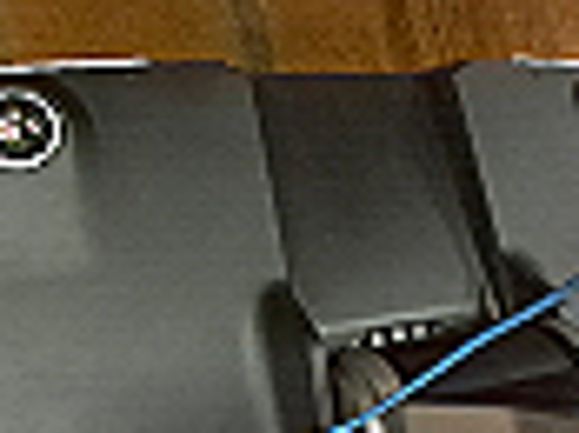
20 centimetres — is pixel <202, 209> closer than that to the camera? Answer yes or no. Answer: No
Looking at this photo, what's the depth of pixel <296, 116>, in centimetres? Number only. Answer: 52.4
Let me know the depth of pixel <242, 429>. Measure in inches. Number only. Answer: 15.2
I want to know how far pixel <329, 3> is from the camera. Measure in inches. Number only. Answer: 33.1
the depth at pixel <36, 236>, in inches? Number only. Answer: 15.8
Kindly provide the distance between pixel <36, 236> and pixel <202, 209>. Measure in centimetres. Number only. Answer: 11.1
